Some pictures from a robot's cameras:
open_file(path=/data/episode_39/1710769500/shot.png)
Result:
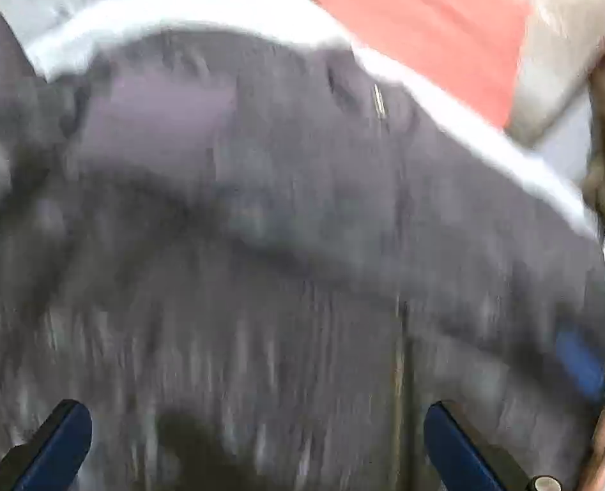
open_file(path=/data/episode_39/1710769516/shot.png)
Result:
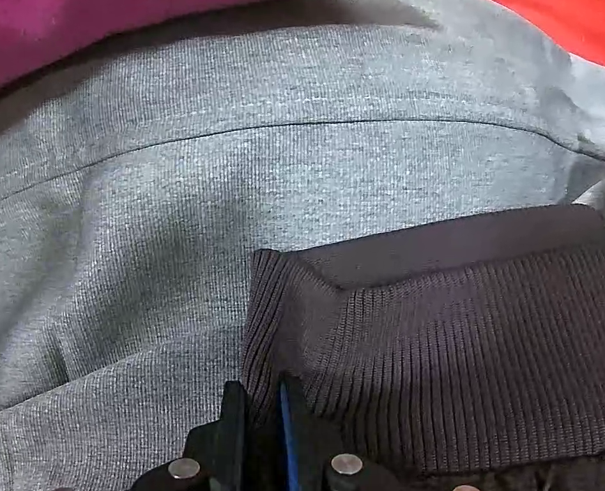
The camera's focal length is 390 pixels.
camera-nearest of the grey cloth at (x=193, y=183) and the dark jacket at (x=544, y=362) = the dark jacket
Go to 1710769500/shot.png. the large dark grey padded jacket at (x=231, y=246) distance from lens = 0.198 metres
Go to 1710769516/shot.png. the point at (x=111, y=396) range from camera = 0.111 metres
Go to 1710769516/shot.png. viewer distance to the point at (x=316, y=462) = 0.074 metres
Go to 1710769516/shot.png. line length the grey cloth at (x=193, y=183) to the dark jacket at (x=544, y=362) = 0.123 metres
